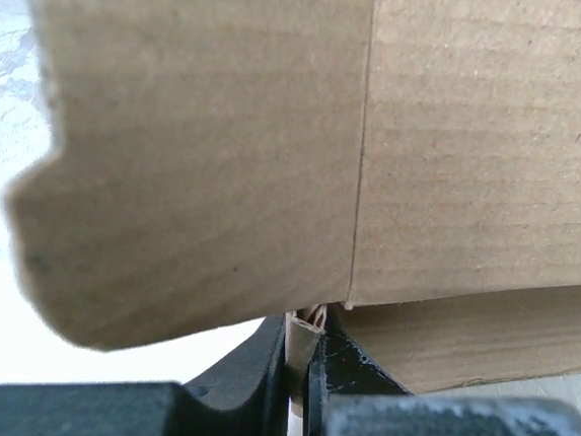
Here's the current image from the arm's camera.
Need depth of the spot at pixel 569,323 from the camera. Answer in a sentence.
From the lens, the spot at pixel 569,323 is about 165 millimeters away.
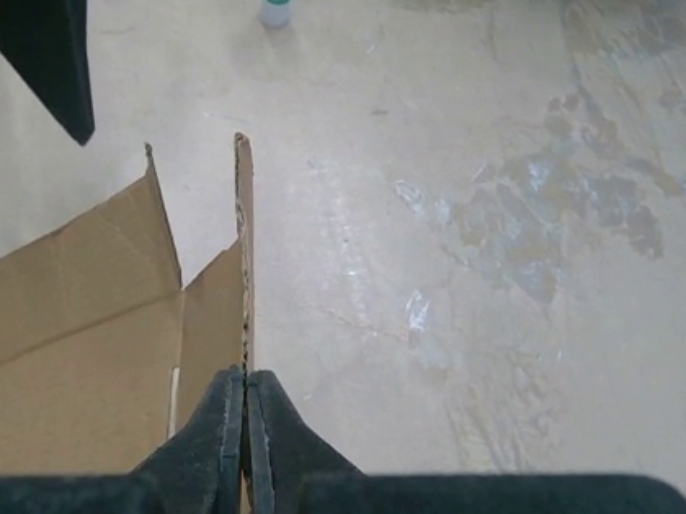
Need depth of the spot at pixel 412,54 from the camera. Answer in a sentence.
From the lens, the spot at pixel 412,54 is about 498 millimeters away.
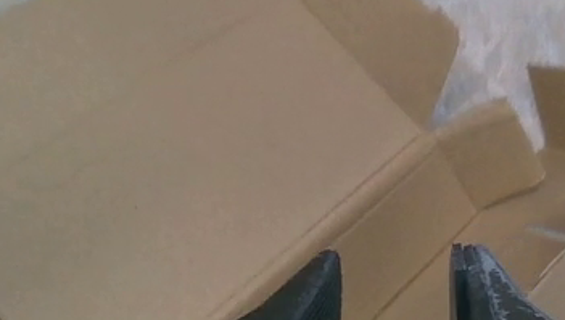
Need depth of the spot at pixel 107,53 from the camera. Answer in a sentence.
From the lens, the spot at pixel 107,53 is about 298 millimeters away.
